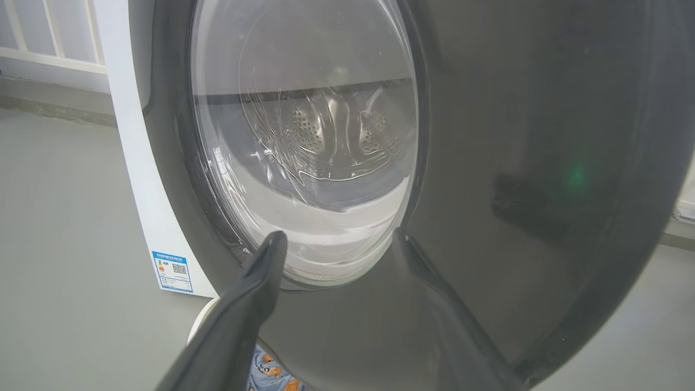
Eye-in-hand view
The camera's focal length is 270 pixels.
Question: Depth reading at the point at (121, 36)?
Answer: 12.5 inches

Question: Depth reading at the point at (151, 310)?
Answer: 20.7 inches

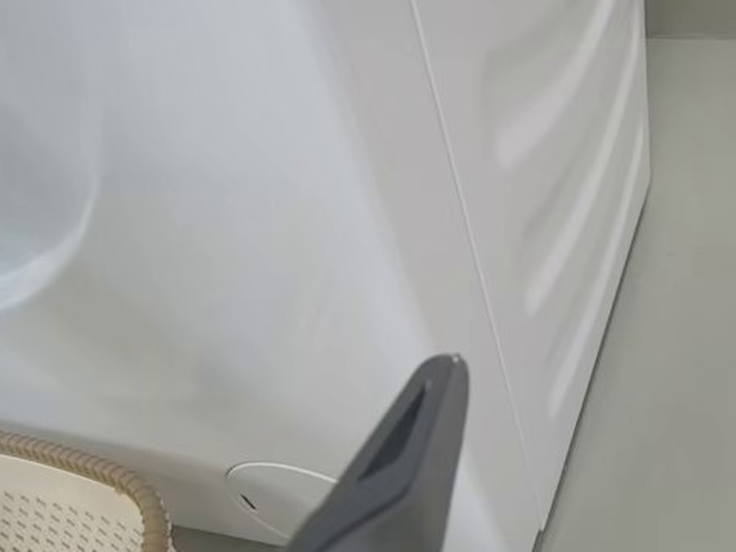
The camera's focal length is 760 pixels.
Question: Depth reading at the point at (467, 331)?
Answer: 12.4 inches

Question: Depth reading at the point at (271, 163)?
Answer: 9.8 inches

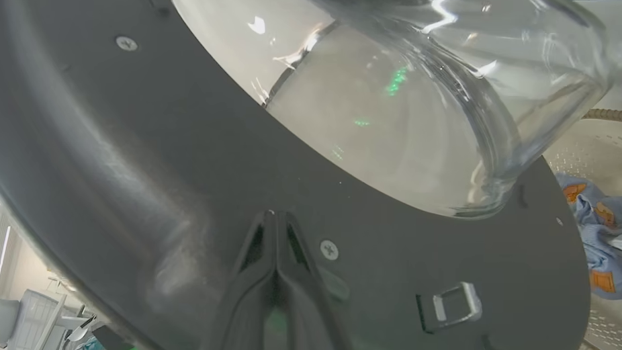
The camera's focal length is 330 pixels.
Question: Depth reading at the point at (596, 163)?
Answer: 17.8 inches

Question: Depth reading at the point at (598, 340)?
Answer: 13.0 inches

